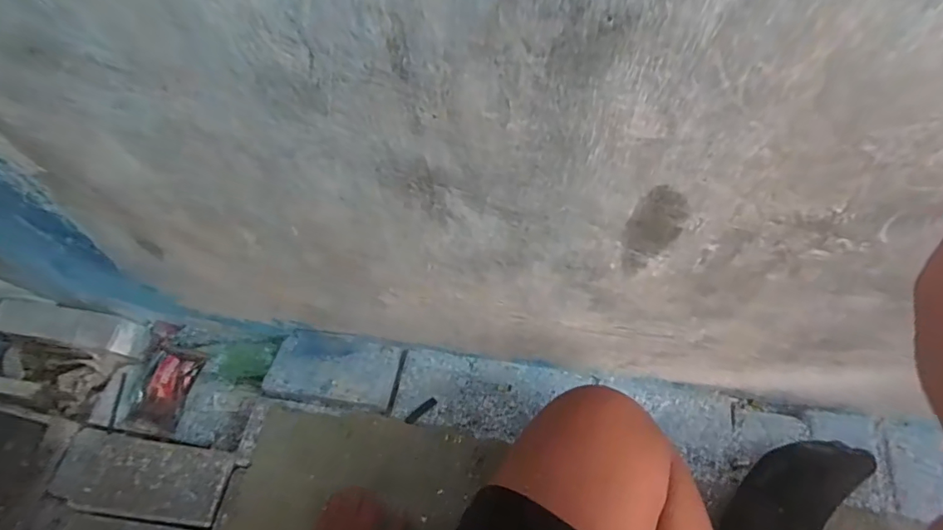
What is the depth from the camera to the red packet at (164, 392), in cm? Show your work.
Opposite edges: (183, 350), (144, 434)
Real size parallel to the image plane: about 15.7 cm
Size in pixels = sqrt((183 - 144)^2 + (434 - 350)^2) = 93 px
Focal length: about 490 px
Distance = focal length * real size / size in pixels = 490 * 15.7 / 93 = 82.7 cm
